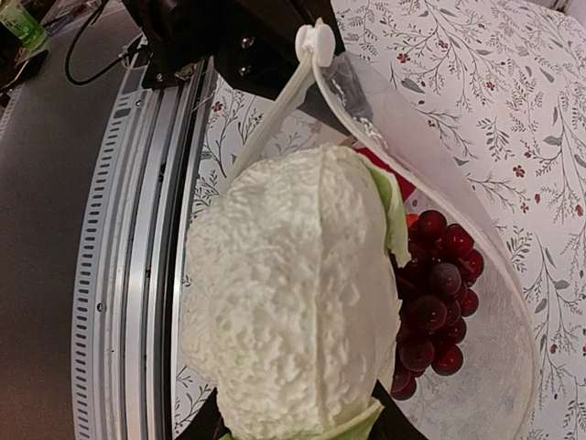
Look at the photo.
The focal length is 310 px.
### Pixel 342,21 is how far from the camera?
~39 cm

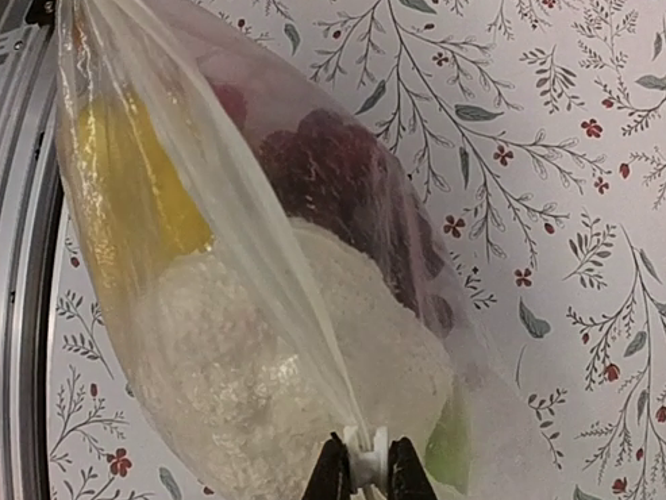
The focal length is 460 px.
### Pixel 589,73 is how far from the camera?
~30 cm

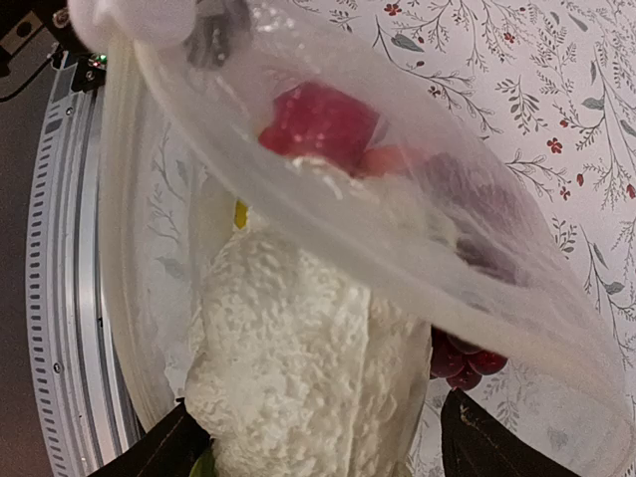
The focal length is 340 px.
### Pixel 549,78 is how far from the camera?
~26 cm

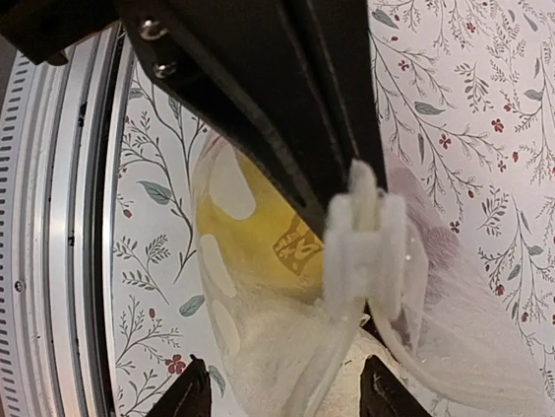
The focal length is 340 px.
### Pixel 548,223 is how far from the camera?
~29 cm

